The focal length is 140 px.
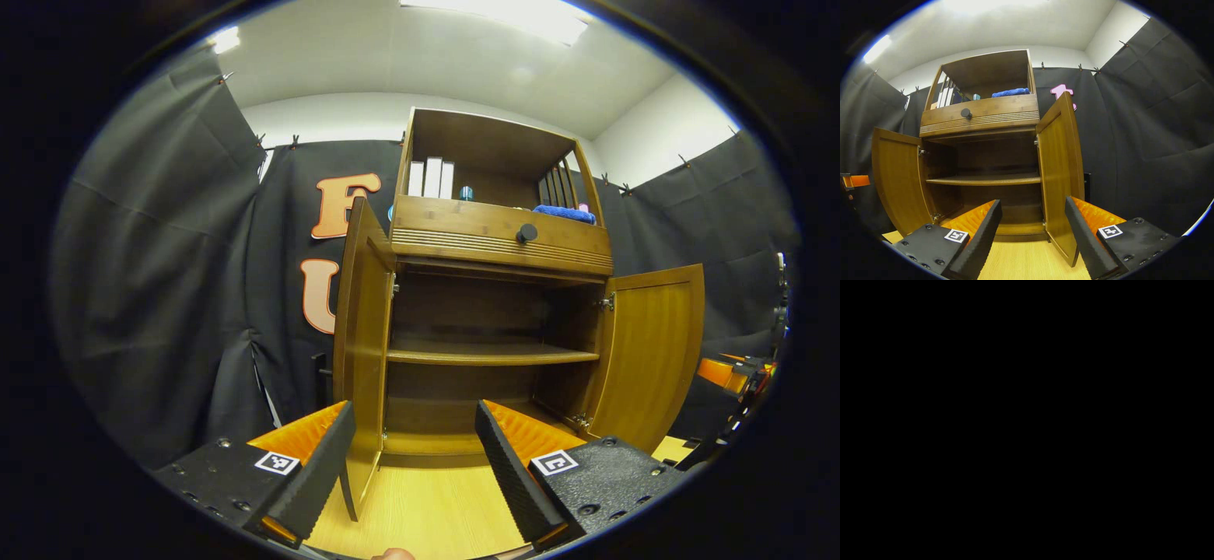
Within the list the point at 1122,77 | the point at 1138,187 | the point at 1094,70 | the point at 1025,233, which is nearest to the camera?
the point at 1025,233

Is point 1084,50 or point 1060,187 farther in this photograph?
point 1084,50

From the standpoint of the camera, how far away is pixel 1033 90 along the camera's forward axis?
571 millimetres

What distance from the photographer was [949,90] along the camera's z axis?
646 millimetres

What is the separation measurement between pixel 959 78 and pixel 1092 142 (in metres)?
1.19

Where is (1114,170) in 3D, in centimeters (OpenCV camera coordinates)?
(71.4, 27.9, 89.3)

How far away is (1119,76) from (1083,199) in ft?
4.01

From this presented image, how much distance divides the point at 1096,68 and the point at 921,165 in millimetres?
1817

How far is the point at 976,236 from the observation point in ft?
0.21

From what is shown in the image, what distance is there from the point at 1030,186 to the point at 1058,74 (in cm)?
113.4

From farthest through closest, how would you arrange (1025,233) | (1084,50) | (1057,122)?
1. (1084,50)
2. (1025,233)
3. (1057,122)

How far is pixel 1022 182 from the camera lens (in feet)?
1.62

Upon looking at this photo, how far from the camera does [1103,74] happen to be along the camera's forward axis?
42.06 inches

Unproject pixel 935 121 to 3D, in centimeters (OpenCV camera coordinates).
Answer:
(-41.9, -9.6, 50.4)

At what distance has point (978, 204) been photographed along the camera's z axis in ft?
2.57

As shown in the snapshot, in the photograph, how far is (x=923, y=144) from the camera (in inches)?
19.92

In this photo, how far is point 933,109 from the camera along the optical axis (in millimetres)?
519

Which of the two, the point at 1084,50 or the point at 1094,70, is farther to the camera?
the point at 1084,50

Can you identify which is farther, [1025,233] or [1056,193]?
[1025,233]

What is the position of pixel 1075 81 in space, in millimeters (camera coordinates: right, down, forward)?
(456, -633, 1109)

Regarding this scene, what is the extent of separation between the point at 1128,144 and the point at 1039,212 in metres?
0.86

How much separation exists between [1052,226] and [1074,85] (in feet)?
4.04

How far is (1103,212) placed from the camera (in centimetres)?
8.9
